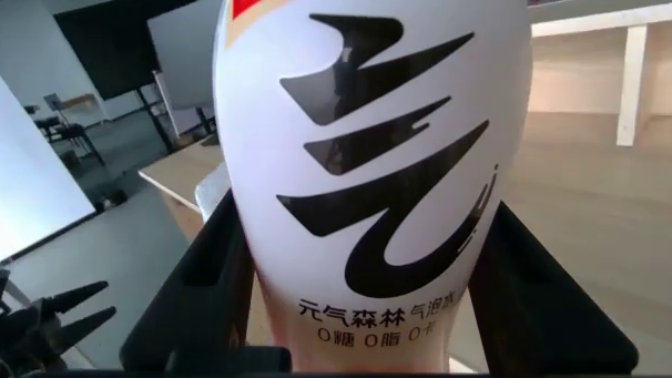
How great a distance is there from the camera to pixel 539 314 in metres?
0.073

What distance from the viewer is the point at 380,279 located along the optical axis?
3.04 inches

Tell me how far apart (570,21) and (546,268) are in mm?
526

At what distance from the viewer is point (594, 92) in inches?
22.88

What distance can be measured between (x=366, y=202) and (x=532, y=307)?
0.136ft

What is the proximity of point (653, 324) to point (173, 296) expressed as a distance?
0.350 m

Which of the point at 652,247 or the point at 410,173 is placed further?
the point at 652,247

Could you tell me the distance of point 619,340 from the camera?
67 millimetres

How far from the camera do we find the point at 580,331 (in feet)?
0.225

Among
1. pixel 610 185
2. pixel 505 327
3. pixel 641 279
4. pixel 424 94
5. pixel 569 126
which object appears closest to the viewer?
pixel 424 94

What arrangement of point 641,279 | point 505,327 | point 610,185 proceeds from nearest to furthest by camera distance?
point 505,327, point 641,279, point 610,185

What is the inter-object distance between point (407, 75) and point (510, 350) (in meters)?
0.063

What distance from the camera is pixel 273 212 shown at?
0.244 feet

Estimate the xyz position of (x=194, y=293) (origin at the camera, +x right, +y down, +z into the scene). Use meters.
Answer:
(-0.030, 0.022, 0.076)

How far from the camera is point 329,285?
79 mm

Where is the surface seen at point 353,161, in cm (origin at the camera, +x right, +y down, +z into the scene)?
(0.3, -0.5, 6.5)

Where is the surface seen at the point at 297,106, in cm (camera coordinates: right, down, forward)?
(-0.6, -1.4, 6.2)

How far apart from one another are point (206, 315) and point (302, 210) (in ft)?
0.094

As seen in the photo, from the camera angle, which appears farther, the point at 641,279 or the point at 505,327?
the point at 641,279

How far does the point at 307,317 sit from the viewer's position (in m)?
0.086

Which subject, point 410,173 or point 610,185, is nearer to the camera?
point 410,173

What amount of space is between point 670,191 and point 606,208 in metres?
0.068

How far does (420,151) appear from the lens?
0.065 meters
